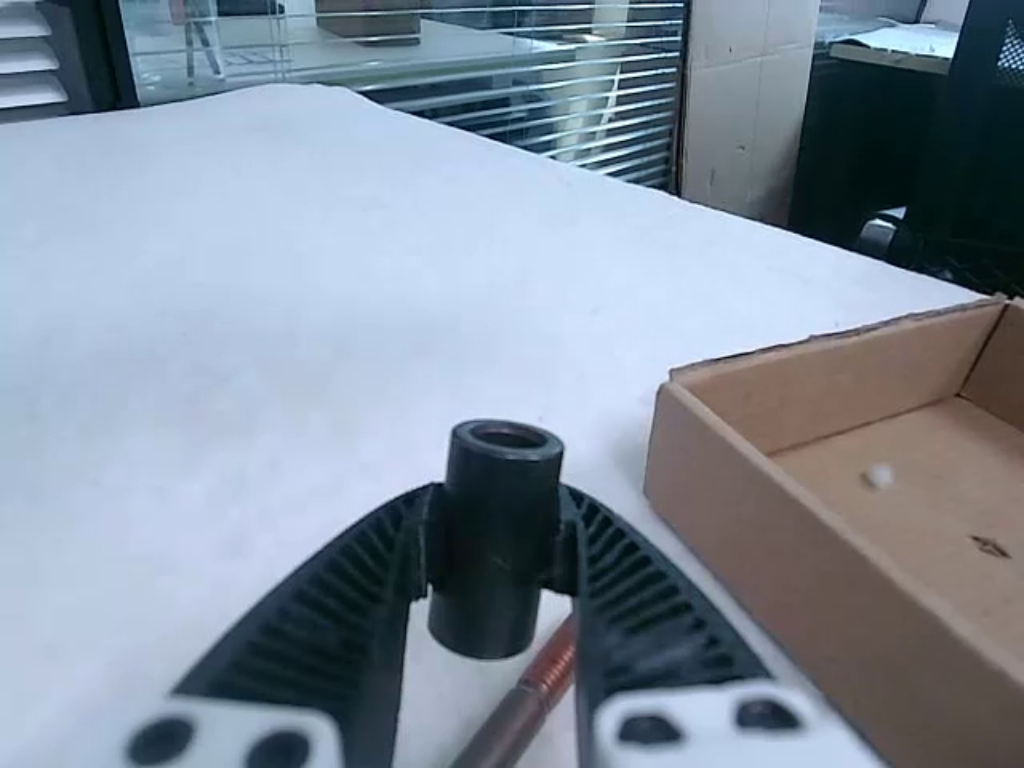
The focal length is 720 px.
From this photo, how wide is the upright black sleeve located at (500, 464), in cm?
2.2 cm
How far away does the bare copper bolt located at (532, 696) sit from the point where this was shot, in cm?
14.6 cm
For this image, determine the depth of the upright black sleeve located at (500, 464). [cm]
11.3 cm
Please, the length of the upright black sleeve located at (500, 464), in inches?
1.6 in
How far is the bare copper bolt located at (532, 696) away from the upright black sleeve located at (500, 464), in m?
0.060 m
